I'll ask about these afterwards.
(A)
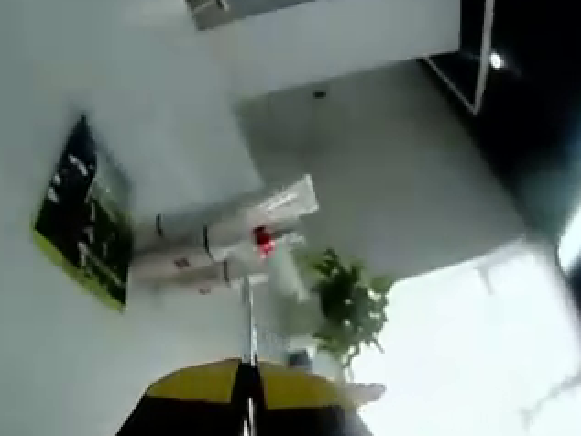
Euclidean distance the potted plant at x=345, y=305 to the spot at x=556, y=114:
2.45 m
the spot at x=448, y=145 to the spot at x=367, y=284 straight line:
2.29 m
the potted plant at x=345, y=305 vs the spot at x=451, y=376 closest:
the potted plant at x=345, y=305
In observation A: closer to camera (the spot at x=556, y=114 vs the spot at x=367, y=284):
the spot at x=367, y=284
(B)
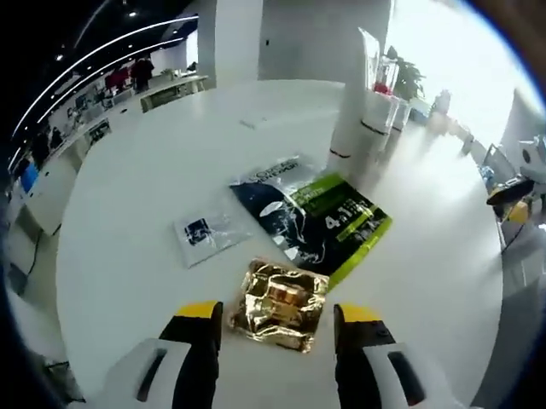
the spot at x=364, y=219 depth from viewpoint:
0.18 m
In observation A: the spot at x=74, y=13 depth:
0.32 m
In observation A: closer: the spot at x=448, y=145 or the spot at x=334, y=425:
the spot at x=334, y=425
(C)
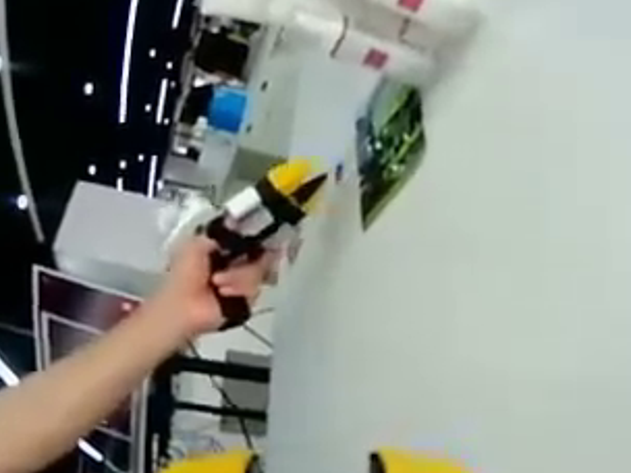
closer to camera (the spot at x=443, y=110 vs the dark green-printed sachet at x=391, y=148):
the spot at x=443, y=110
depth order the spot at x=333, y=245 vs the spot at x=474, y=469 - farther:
the spot at x=333, y=245
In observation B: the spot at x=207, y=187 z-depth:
0.20 m
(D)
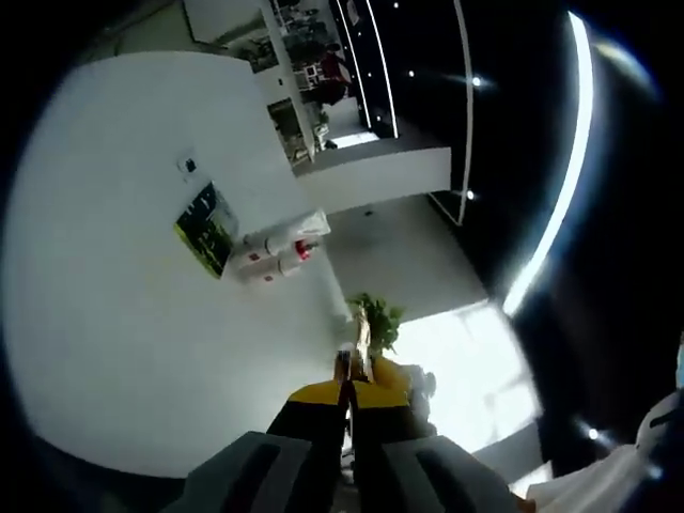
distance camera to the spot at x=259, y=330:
0.42 m
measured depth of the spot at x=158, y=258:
0.20 m
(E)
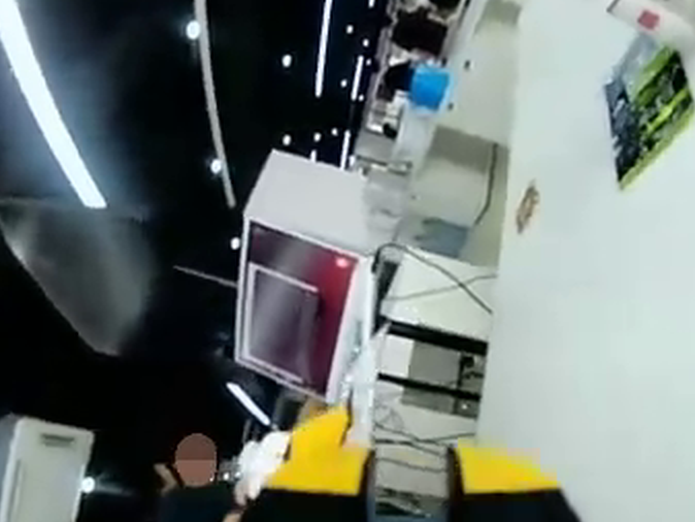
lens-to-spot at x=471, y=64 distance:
2.55 m
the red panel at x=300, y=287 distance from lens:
0.80 m
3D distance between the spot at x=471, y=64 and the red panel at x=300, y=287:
2.38 m
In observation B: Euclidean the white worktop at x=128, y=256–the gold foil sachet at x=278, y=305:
0.16 m
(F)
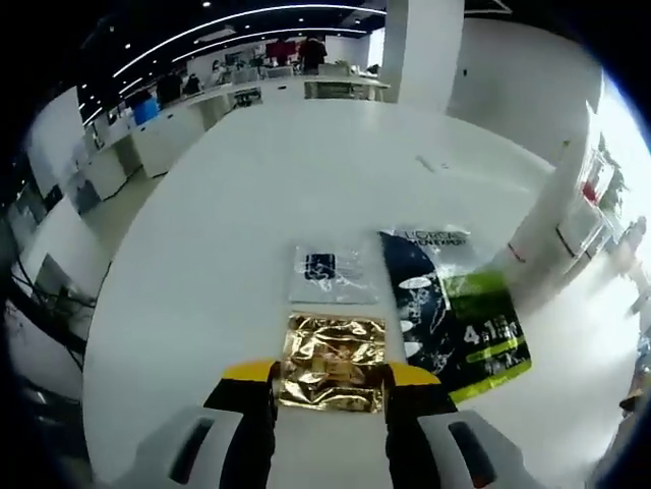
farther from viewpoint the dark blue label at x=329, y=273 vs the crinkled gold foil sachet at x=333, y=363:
the dark blue label
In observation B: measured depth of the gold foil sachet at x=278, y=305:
0.12 m
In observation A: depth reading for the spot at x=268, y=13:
2.40 m
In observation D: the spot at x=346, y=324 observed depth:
1.19 m
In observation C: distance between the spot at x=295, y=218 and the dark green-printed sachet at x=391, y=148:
0.14 m
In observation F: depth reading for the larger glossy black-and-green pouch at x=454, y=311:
0.14 m
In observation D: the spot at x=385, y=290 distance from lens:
2.85 m
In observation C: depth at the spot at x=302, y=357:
0.48 m
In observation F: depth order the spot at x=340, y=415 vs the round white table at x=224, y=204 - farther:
the round white table at x=224, y=204
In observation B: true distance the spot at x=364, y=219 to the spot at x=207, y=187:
0.18 m
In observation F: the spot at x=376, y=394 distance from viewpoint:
0.11 m
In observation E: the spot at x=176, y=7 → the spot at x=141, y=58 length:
0.48 m
